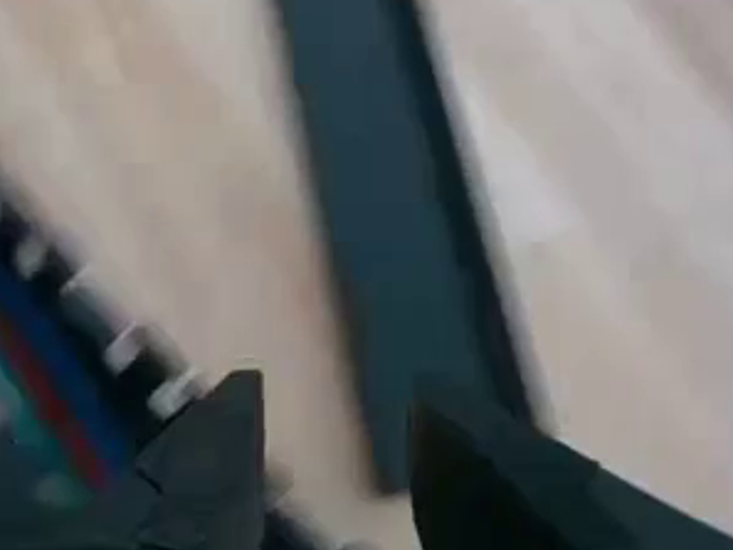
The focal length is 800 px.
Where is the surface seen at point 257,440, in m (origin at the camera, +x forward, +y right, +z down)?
(0.083, -0.011, 0.017)

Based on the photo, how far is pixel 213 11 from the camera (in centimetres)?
23.9

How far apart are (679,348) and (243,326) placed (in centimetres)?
14.5

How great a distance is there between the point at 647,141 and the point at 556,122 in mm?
39

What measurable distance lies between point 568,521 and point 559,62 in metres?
0.256

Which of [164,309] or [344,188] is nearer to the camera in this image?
[164,309]

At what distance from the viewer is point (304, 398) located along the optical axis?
0.674 feet

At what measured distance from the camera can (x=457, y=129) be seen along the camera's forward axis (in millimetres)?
260

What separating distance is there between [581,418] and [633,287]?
5.3 centimetres

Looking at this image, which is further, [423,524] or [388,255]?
[388,255]

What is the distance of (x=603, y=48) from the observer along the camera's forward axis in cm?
31.2

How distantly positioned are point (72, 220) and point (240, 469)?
0.141 m

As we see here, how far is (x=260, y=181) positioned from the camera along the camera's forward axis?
0.735 feet

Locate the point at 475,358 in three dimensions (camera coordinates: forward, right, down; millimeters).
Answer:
(229, 29, 23)

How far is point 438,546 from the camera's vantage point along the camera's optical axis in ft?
0.302

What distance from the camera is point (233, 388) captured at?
95 mm

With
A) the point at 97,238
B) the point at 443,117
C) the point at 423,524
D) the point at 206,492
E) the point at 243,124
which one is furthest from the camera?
the point at 443,117

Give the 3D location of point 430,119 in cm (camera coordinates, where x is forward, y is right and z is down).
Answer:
(25.5, 1.9, -4.9)

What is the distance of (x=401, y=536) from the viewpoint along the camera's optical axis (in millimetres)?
203

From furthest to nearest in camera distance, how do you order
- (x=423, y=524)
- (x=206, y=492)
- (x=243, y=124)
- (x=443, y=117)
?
1. (x=443, y=117)
2. (x=243, y=124)
3. (x=423, y=524)
4. (x=206, y=492)

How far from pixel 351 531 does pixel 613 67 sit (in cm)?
20.3

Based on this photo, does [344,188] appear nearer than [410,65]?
Yes

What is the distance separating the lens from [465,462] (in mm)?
83
